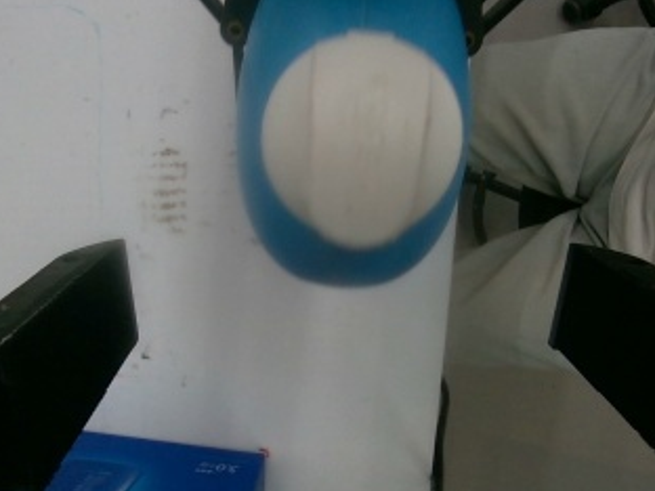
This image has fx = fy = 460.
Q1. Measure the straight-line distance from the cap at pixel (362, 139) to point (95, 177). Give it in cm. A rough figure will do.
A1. 37 centimetres

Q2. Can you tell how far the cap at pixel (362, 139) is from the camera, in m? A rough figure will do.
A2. 0.07 metres

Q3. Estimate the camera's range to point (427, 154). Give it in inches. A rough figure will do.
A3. 3 inches

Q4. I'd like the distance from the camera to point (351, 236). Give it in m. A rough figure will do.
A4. 0.08 metres

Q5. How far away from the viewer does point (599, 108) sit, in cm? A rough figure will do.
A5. 46 centimetres

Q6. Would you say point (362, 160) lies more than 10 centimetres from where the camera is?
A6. no

